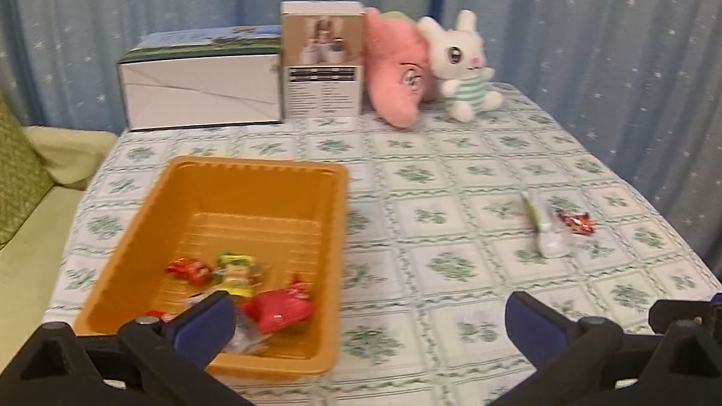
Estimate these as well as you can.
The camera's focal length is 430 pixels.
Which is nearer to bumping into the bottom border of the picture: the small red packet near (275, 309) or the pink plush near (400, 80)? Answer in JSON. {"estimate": "the small red packet"}
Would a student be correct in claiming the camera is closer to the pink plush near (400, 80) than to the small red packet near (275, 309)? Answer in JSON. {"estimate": "no"}
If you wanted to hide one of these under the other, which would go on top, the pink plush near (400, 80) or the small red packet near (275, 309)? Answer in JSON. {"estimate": "the pink plush"}
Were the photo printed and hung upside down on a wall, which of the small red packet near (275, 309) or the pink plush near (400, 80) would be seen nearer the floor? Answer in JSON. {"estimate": "the pink plush"}
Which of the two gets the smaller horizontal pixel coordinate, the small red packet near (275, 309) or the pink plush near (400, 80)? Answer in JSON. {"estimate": "the small red packet"}
